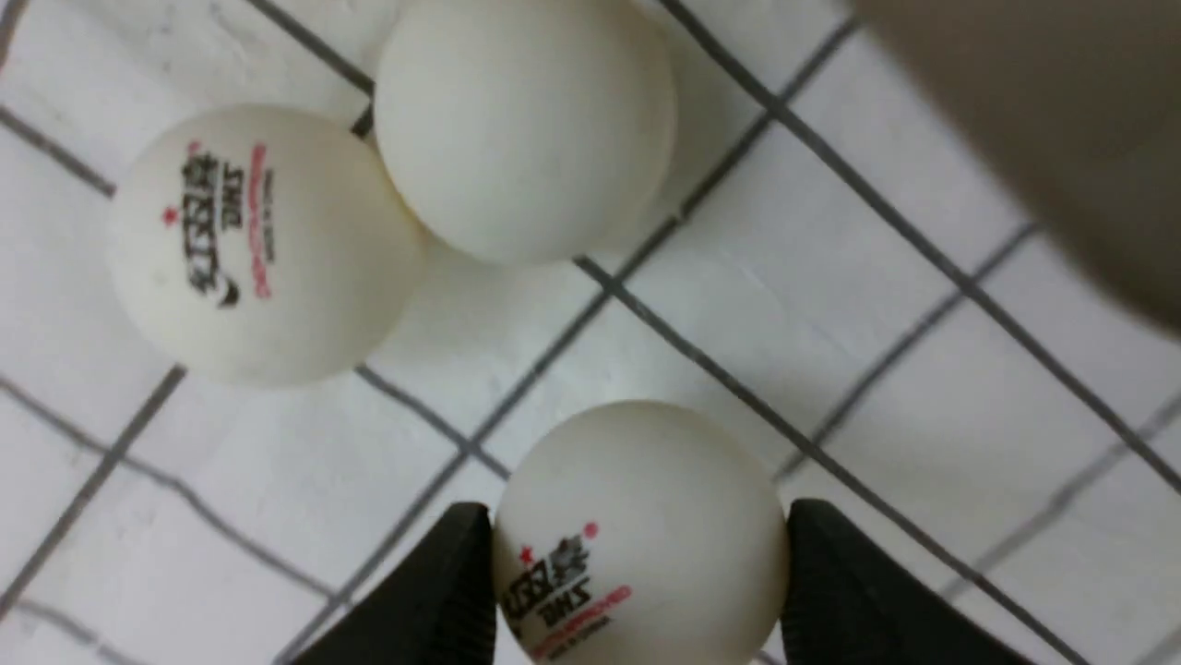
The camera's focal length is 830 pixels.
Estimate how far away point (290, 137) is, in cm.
10.7
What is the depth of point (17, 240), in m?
0.14
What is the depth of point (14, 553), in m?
0.16
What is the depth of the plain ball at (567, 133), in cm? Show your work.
Actual size ≈ 4.0 cm
Edge pixels: (375, 133), (675, 133)
Size in pixels = 675 − 375 = 300 px
Depth = focal length × actual size / size in pixels = 830 × 4.0 / 300 = 11.1 cm
